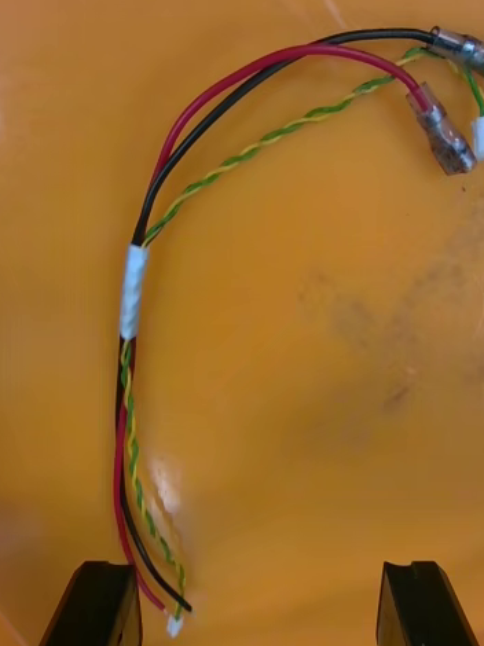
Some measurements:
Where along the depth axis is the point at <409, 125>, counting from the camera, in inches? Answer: ~4.7 in
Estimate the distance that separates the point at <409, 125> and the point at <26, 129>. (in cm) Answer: ~8.4 cm
